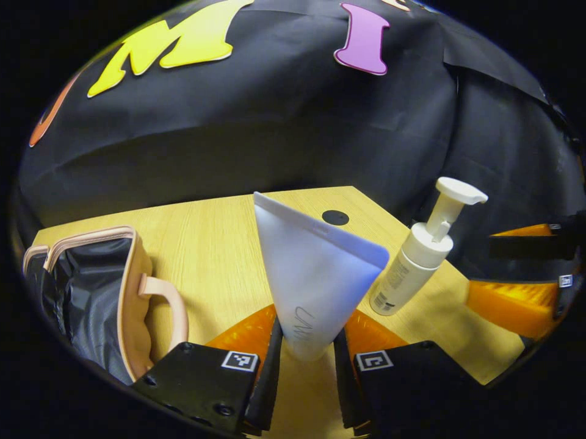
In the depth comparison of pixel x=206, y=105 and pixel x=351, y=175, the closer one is pixel x=206, y=105.
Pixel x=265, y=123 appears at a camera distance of 32.1 centimeters.
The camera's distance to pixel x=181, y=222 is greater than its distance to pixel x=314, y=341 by 21.7 centimeters.
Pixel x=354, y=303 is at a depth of 6.9 centimeters.
